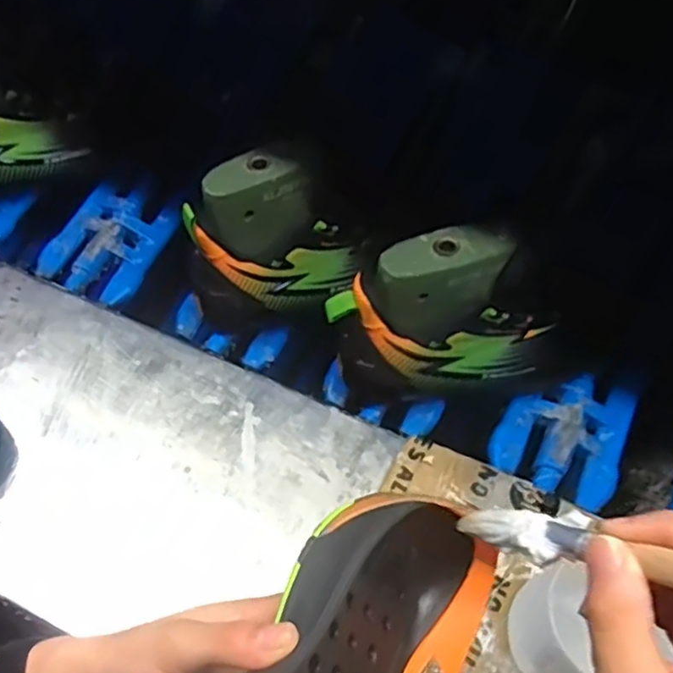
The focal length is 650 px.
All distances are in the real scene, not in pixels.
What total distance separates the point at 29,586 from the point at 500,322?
38.0 cm

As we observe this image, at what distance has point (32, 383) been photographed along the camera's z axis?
1.566ft

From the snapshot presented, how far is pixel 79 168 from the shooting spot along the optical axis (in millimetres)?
642

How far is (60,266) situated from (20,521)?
0.849ft

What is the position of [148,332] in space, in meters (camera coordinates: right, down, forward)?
(-0.150, -0.004, 0.518)

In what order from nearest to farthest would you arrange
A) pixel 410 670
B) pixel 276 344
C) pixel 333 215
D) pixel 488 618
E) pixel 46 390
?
1. pixel 410 670
2. pixel 488 618
3. pixel 46 390
4. pixel 276 344
5. pixel 333 215

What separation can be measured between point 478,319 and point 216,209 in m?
0.199

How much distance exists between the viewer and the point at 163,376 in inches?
19.48

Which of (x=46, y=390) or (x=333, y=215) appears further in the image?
(x=333, y=215)

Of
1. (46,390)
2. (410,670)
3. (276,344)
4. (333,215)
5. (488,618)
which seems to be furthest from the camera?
(333,215)

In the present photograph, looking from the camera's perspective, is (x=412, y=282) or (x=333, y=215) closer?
(x=412, y=282)

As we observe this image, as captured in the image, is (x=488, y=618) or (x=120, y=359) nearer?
(x=488, y=618)

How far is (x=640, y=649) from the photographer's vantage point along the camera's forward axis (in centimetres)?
21.6

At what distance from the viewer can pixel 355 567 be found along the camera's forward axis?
247 millimetres

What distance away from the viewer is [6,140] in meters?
0.576

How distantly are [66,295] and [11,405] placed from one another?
10.7cm

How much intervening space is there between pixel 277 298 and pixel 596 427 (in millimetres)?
279

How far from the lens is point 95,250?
0.592m

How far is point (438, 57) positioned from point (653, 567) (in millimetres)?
770

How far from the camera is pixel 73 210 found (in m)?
0.643

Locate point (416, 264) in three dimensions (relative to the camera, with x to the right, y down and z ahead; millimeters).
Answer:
(47, -41, 454)

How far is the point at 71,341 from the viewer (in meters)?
0.502

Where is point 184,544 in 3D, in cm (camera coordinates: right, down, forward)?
(-10.4, 14.4, 42.8)
